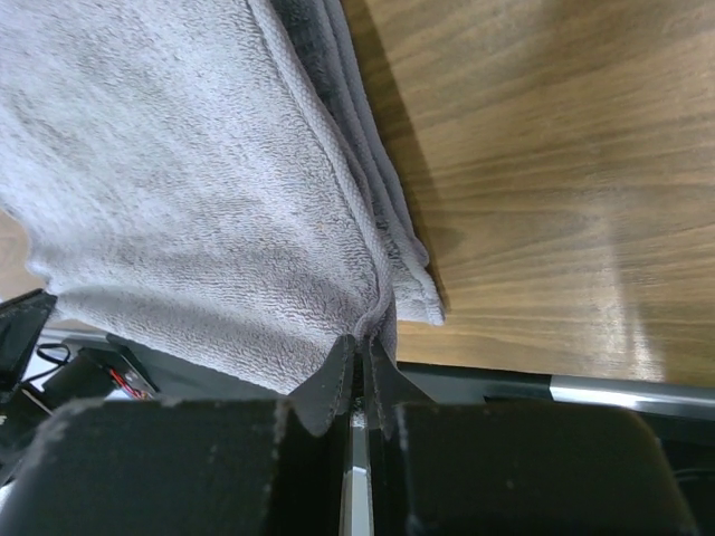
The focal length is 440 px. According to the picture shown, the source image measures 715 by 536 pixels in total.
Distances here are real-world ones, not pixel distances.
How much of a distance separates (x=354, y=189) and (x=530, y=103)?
6.3cm

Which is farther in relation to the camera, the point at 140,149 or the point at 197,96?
the point at 140,149

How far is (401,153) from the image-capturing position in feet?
0.53

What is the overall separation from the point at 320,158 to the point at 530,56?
0.249 feet

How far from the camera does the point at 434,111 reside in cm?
14.5

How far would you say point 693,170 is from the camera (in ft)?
0.39

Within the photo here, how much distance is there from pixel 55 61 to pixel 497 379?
265 mm

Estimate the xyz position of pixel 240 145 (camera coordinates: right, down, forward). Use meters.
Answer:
(-0.050, -0.052, 0.176)

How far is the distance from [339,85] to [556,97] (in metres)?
0.07

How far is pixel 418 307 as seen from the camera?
19.7 cm

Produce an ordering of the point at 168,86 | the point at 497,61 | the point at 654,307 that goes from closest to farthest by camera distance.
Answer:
1. the point at 497,61
2. the point at 654,307
3. the point at 168,86

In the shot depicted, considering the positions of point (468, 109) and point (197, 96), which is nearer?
point (468, 109)

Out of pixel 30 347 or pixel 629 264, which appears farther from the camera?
pixel 30 347

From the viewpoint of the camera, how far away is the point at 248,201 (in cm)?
19.2

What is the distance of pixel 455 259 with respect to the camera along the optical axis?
0.18 m

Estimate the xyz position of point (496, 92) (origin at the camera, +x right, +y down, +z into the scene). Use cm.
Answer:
(4.2, -5.6, 13.1)

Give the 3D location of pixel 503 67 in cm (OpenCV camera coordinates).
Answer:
(4.3, -6.1, 12.6)

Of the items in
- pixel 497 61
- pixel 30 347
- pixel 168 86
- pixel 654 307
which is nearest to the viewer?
pixel 497 61

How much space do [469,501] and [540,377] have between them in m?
0.19

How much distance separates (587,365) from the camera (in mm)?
180

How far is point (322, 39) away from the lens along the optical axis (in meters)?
0.14

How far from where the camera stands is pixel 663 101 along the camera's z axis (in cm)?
11.1

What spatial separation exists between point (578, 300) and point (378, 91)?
0.11 m
